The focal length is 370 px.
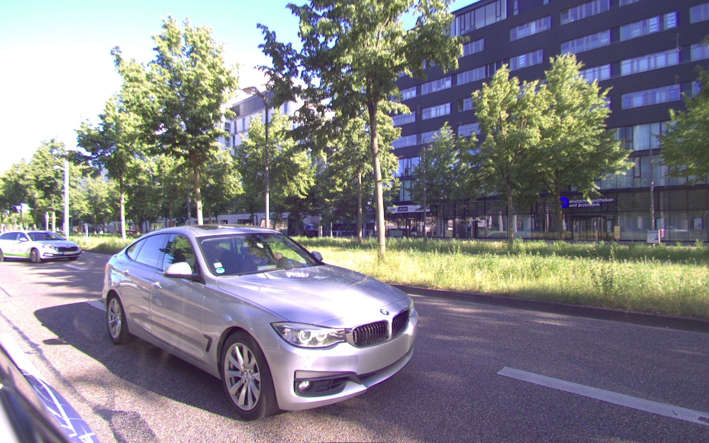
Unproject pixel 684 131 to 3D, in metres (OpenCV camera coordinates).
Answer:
(20.42, -5.23, 22.43)

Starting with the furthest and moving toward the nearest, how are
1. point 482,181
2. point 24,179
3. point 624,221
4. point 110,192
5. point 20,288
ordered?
point 110,192 → point 24,179 → point 624,221 → point 482,181 → point 20,288

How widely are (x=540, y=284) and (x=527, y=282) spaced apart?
28cm

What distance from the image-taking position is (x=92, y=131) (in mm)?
22080

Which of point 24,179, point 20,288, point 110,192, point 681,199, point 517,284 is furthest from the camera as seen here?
point 110,192

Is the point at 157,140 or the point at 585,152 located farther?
the point at 585,152

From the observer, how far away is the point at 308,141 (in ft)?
38.7

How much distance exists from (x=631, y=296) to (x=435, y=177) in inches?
1066

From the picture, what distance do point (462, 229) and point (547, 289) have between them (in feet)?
135

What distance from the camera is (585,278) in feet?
22.8

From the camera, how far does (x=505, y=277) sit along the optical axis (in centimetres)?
753

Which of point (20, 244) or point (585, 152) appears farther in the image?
point (585, 152)

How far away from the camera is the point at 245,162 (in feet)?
105

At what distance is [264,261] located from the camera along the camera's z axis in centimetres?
479

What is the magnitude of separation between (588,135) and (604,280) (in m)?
21.8

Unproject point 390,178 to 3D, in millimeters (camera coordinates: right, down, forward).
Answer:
(3098, -3031, 27813)

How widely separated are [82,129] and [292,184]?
15.6 m

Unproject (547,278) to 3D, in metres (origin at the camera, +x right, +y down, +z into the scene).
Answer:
(4.04, 1.16, 7.51)

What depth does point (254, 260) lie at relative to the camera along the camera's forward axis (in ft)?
15.8

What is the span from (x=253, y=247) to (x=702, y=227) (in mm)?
42251

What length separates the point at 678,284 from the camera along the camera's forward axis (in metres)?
5.76

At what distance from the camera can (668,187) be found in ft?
110

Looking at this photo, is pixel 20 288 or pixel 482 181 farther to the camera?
pixel 482 181
